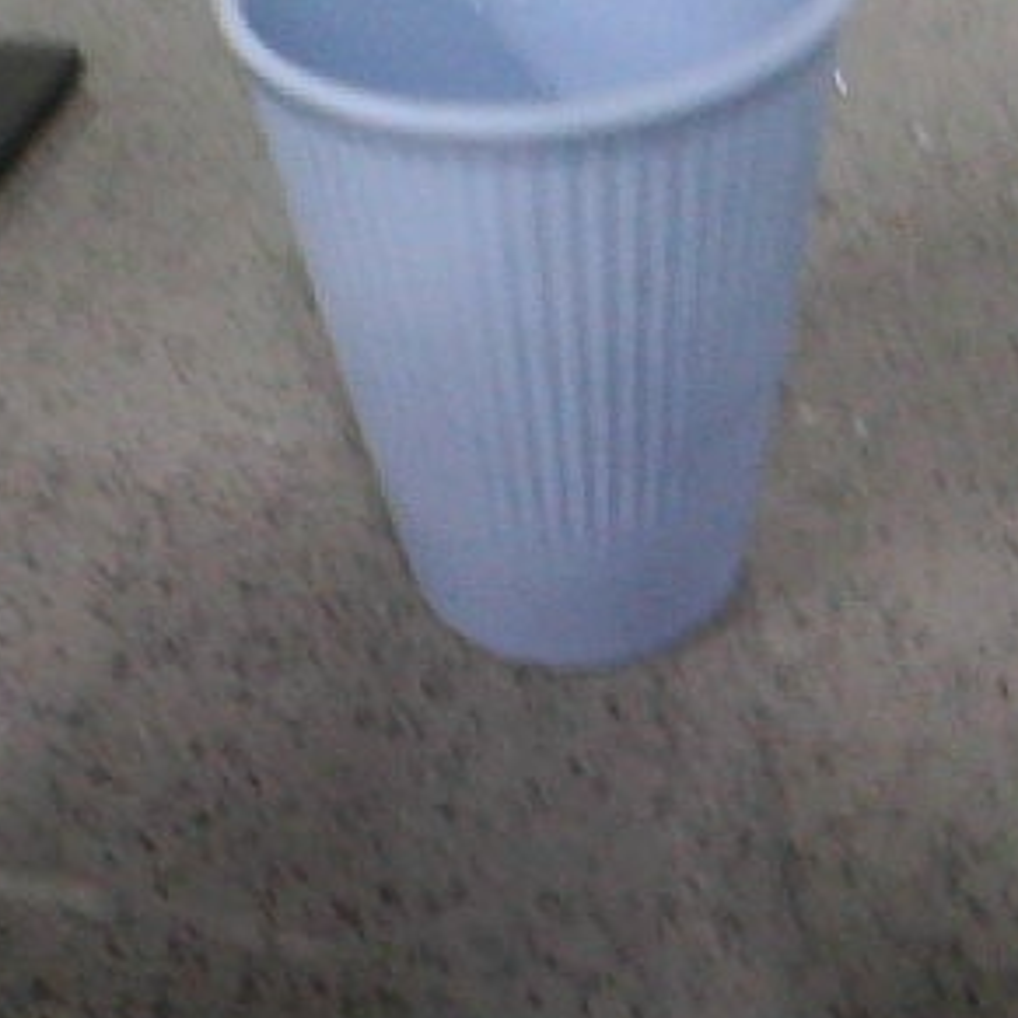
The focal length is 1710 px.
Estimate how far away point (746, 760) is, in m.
0.245
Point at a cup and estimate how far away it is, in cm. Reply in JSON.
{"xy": [536, 47], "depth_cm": 25.8}
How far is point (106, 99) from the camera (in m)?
0.418
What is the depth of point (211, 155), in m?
0.393
